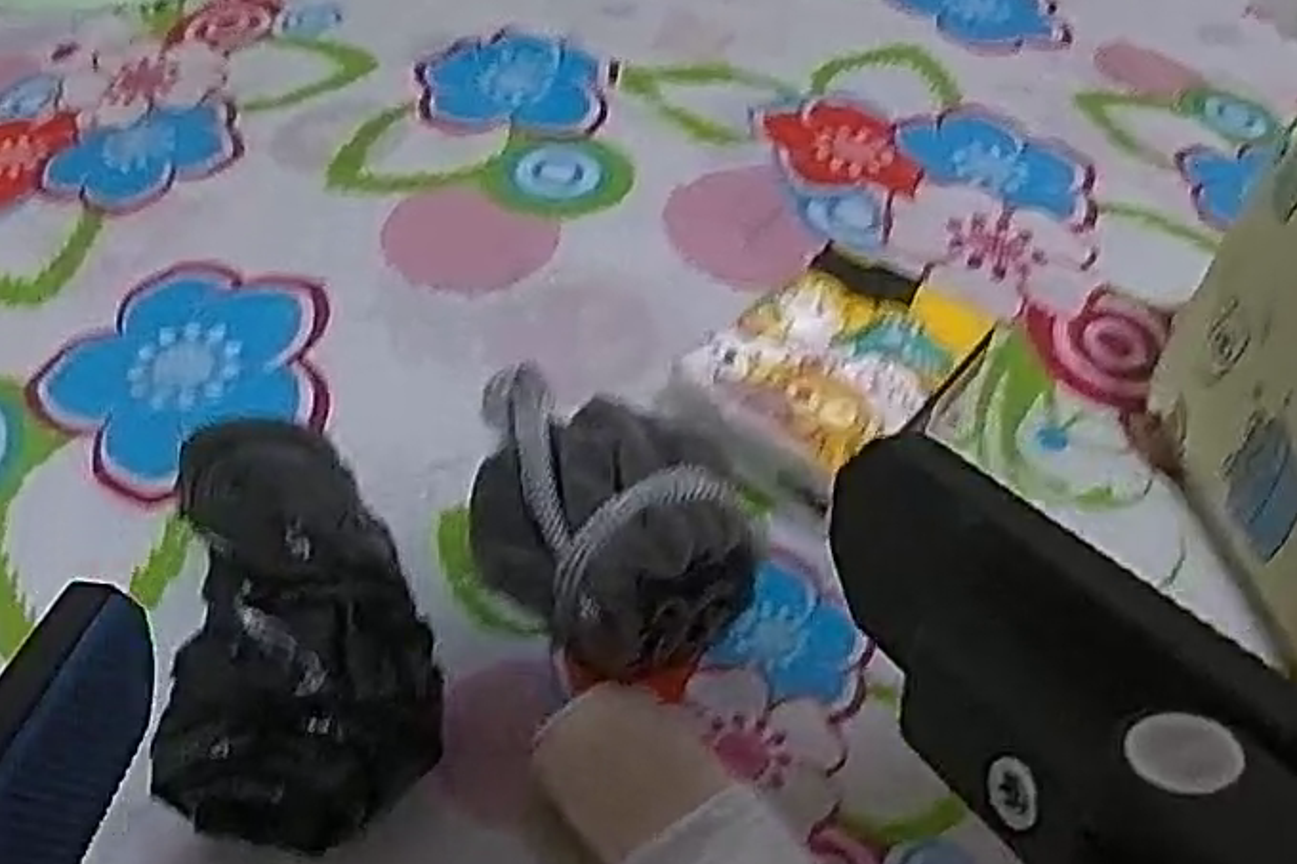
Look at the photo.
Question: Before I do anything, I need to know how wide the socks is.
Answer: 0.059 metres

